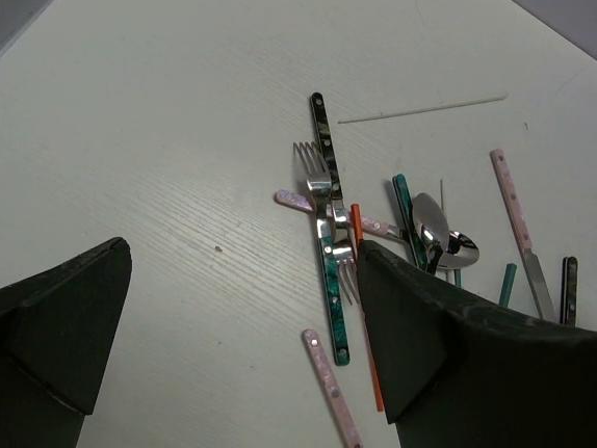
Compared with the jaws, the pink speckled knife handle at (515, 211) is off to the right.
Measured against the claw, the spoon at (432, 227) lies right.
The Euclidean distance from the gripper fingertips to the orange stick at (355, 216) is 25.6 cm.
The side of the gripper that the teal marbled handle at (330, 266) is on is the right.
To be level with the spoon at (432, 227), the gripper must still advance 15.2 cm.
